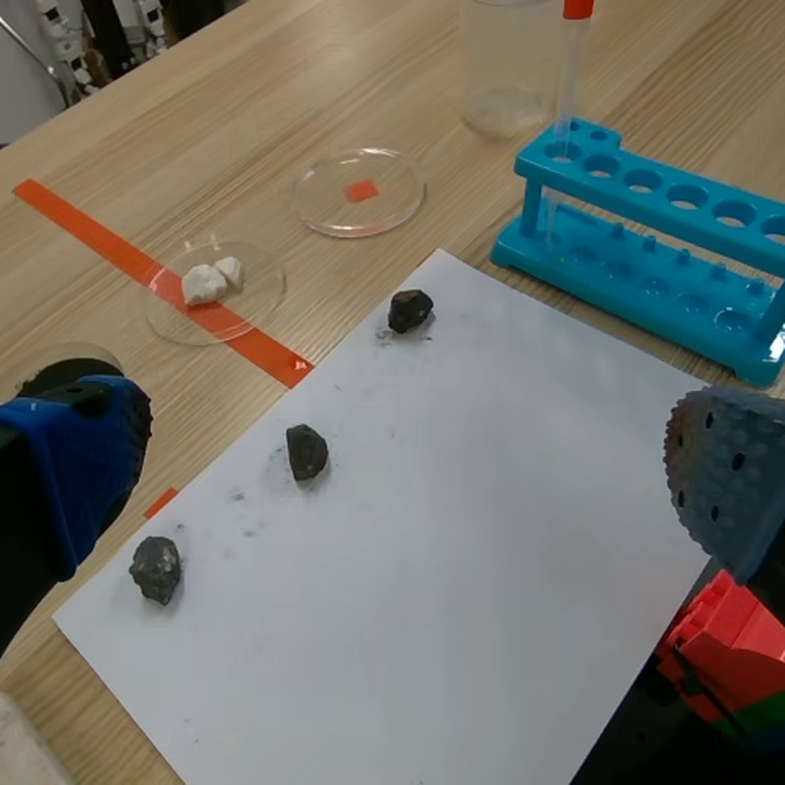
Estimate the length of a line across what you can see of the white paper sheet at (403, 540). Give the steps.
True span ≈ 21.0 cm
Edges: (277, 406), (593, 742)
Span in the image = sqrt((593 - 277)^2 + (742 - 406)^2) = 461 px
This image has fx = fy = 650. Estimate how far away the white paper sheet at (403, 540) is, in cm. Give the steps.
Distance = focal length * true span / span in the image = 650 * 21.0 / 461 = 29.6 cm
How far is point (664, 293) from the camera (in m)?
0.346
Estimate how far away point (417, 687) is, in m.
0.260
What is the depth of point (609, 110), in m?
0.469
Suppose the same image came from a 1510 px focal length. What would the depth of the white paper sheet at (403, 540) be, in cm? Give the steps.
Distance = focal length * true span / span in the image = 1510 * 21.0 / 461 = 68.8 cm
